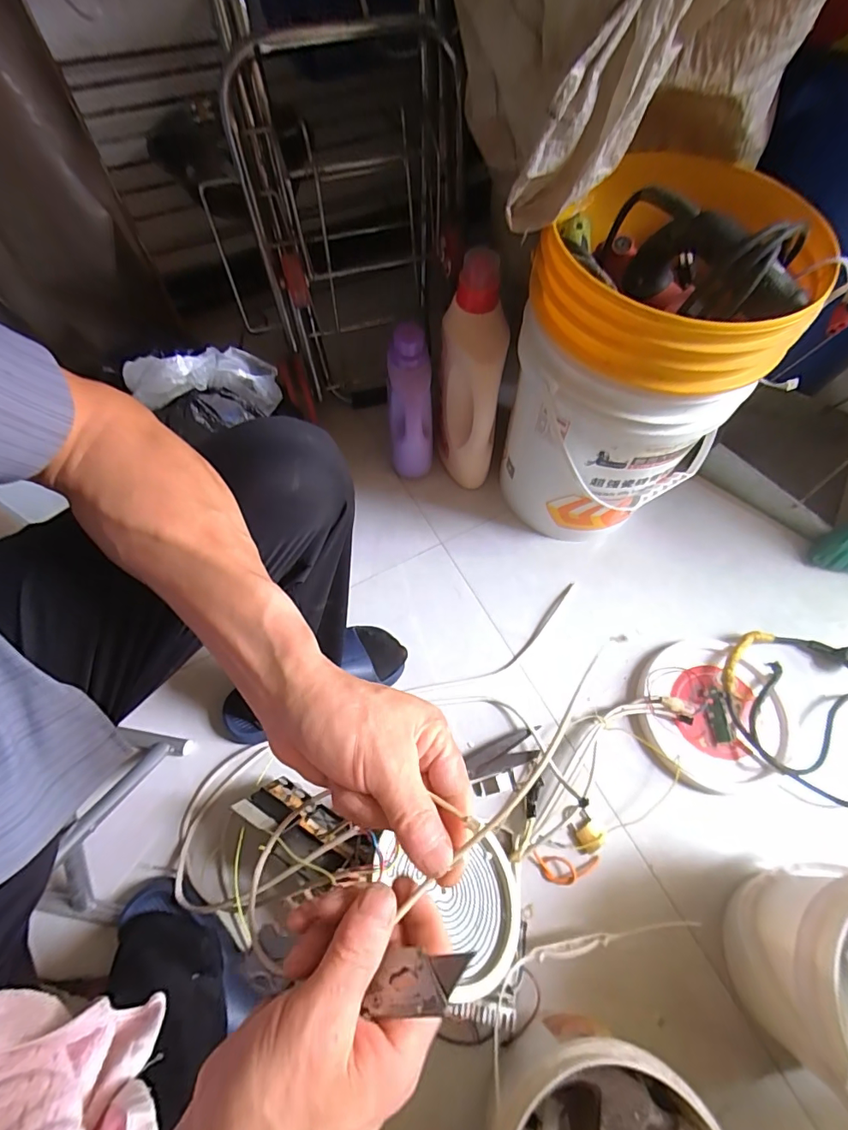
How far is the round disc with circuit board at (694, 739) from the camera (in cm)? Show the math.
Opposite edges: (711, 639), (711, 793)
True size ~ 23.5 cm
Apparent size = 793 - 639 = 154 px
Focal length ~ 480 px
Distance from the camera = focal length * true size / apparent size = 480 * 23.5 / 154 = 73.2 cm
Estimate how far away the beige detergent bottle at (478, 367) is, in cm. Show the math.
Opposite edges: (482, 246), (465, 489)
True size ~ 40.4 cm
Apparent size = sqrt((482 - 465)**2 + (489 - 246)**2) = 244 px
Distance from the camera = focal length * true size / apparent size = 480 * 40.4 / 244 = 79.5 cm
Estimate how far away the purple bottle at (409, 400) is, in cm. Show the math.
Opposite edges: (408, 322), (412, 479)
True size ~ 27.5 cm
Apparent size = sqrt((412 - 408)**2 + (479 - 322)**2) = 157 px
Distance from the camera = focal length * true size / apparent size = 480 * 27.5 / 157 = 84.1 cm
